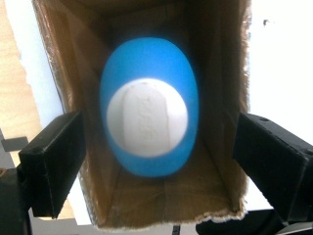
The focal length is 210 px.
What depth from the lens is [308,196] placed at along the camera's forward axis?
0.071m

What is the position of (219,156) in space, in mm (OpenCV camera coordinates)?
(47, 29, 164)

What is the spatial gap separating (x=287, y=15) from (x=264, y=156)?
237mm

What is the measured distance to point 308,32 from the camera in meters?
0.256

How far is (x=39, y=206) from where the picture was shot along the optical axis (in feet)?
0.226

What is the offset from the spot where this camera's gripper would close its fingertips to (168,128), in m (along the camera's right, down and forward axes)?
(0.005, 0.003, -0.016)

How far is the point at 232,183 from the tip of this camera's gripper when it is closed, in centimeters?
6.8

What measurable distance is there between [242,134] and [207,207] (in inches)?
2.69

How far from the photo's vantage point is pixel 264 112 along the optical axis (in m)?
0.283

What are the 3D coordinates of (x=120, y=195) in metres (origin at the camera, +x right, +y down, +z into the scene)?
(-0.029, 0.062, 0.167)

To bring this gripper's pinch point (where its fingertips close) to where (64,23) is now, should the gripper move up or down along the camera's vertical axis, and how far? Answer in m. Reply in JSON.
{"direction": "up", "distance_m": 0.058}

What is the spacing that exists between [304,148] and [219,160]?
0.097 metres

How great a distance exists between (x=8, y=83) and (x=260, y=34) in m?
0.343

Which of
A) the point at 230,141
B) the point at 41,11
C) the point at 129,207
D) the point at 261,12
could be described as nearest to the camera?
the point at 41,11

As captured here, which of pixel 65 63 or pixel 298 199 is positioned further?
pixel 65 63

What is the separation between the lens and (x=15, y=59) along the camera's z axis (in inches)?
11.10

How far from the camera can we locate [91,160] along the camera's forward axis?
13.7 cm

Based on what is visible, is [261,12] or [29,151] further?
[261,12]

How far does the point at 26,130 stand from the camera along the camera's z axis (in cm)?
31.3

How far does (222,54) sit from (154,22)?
0.140m

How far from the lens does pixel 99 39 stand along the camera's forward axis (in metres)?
0.191

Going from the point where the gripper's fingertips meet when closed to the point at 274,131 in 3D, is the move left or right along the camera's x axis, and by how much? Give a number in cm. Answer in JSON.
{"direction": "right", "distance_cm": 4.3}

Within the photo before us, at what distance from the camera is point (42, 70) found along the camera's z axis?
0.901 ft

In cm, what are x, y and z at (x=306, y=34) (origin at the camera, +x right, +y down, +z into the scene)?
(17.1, -9.5, 25.7)

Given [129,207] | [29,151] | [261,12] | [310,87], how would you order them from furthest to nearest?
[310,87], [261,12], [129,207], [29,151]

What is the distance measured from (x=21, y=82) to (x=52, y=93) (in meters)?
0.056

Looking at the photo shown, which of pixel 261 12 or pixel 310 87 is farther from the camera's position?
pixel 310 87
